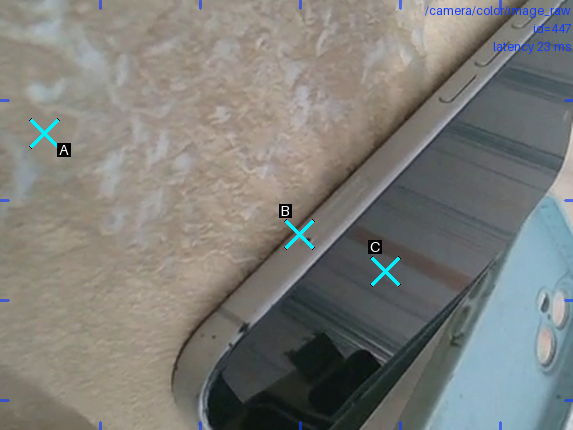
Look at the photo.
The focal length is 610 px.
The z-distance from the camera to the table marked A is 3 in.
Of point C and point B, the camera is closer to point B.
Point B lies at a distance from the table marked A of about 2 in.
